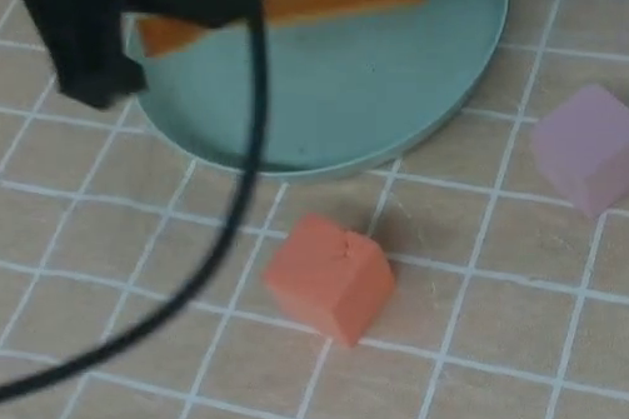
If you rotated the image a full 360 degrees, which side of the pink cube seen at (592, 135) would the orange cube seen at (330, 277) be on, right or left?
left
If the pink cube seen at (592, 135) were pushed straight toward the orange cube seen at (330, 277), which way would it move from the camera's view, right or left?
left
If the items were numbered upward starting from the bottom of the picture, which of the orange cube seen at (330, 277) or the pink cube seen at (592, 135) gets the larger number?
the pink cube
